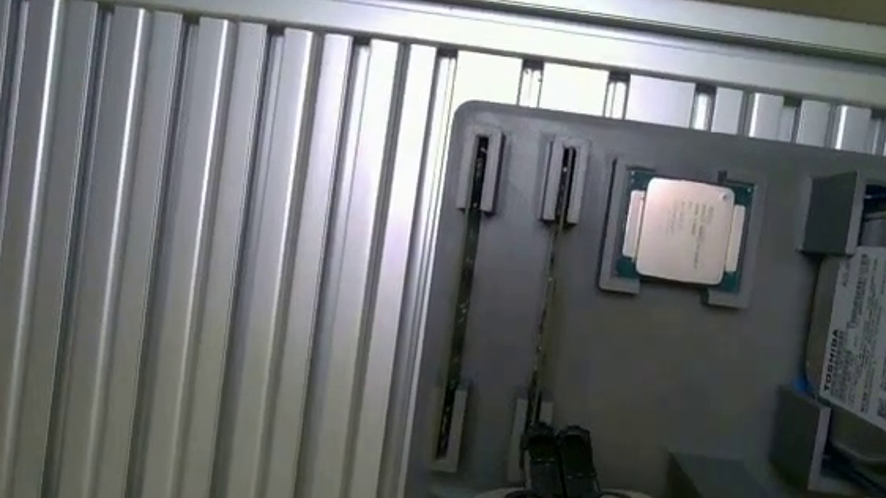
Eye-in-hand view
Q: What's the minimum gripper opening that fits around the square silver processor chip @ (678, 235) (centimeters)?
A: 4 centimeters.
